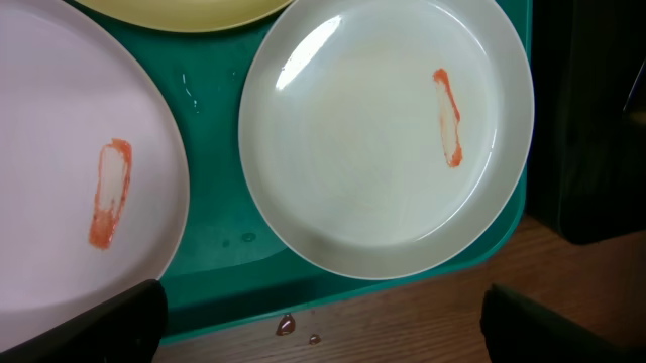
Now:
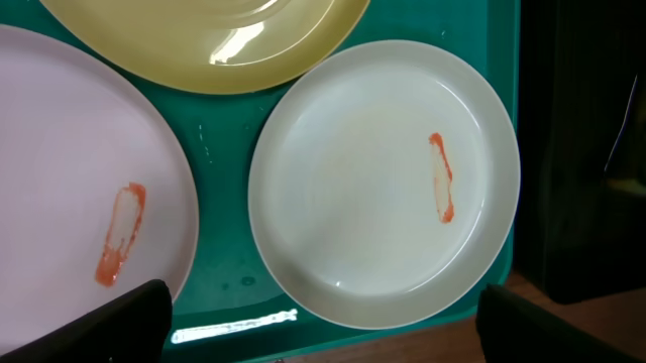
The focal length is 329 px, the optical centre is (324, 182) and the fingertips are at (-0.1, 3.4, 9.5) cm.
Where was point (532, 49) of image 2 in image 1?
out of view
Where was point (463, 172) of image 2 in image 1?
[472, 111]
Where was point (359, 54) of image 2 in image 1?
out of view
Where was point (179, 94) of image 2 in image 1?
[153, 36]
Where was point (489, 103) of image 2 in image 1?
[498, 29]
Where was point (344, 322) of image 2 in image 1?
[353, 274]
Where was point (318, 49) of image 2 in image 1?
out of view
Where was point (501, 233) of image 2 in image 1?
[512, 176]
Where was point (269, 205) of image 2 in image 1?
[264, 158]
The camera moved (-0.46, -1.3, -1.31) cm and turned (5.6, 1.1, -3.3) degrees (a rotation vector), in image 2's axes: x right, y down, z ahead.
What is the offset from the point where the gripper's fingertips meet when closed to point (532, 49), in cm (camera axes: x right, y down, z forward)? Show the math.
In image 1: out of view, so can't triangulate
Depth by eye ≈ 21.7 cm
Right of the camera ≈ 13.9 cm
Down from the camera ≈ -8.9 cm
Offset = (right, down, depth) - fingertips = (13.9, -8.9, 21.7) - (-0.1, 3.4, 9.5) = (14.0, -12.3, 12.2) cm
Would the fingertips close on that exact spot? no
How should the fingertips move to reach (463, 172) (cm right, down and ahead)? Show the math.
In image 1: (472, 111)
Lens distortion: small, but the shift is too small to rely on once the turn is undone
Depth by eye ≈ 23.8 cm
Right of the camera = (x - centre x) · depth / focal length = (463 - 324) · 23.8 / 329 = 10.1 cm
Down from the camera = (y - centre y) · depth / focal length = (172 - 182) · 23.8 / 329 = -0.7 cm
Offset = (right, down, depth) - fingertips = (10.1, -0.7, 23.8) - (-0.1, 3.4, 9.5) = (10.2, -4.1, 14.3) cm
Would the fingertips close on that exact spot? no
